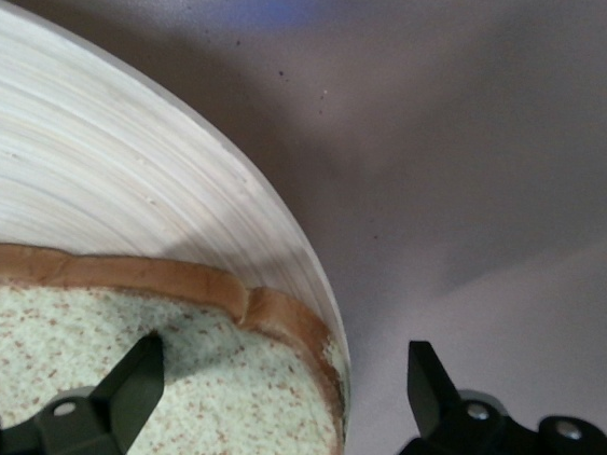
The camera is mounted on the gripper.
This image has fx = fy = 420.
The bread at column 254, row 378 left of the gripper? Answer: yes
